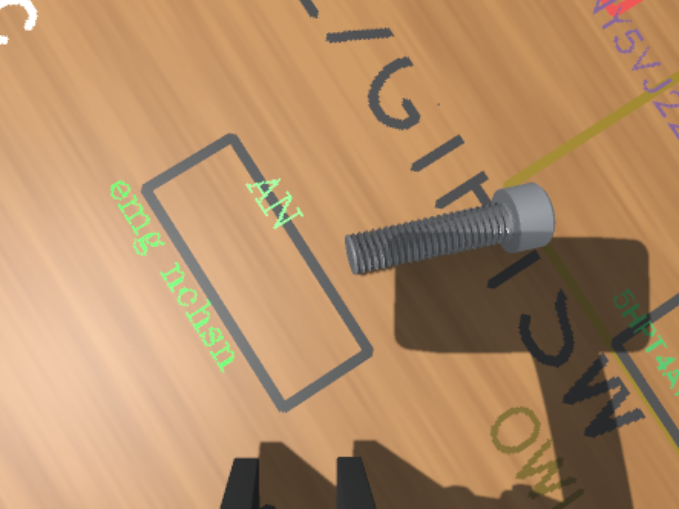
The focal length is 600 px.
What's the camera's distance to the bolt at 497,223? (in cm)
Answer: approx. 14.0 centimeters
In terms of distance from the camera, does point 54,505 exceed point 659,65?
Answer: no
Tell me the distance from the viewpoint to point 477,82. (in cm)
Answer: approx. 15.7 centimeters
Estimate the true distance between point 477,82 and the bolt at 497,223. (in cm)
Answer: approx. 4.0 centimeters
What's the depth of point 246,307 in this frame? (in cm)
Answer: approx. 14.3 centimeters
